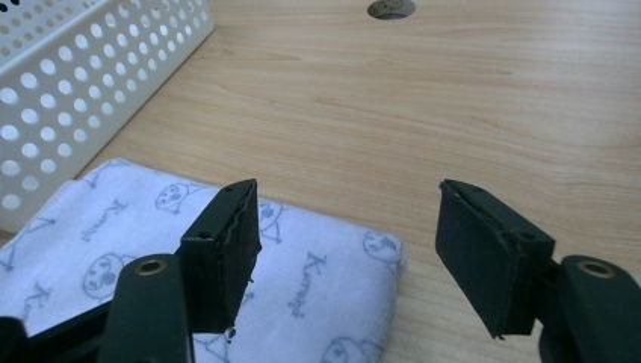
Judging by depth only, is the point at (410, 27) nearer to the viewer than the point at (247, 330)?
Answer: nope
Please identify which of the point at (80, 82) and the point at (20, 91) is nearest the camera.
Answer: the point at (20, 91)
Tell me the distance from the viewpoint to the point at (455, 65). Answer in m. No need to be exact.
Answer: 0.26 m
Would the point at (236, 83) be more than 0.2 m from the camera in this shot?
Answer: yep
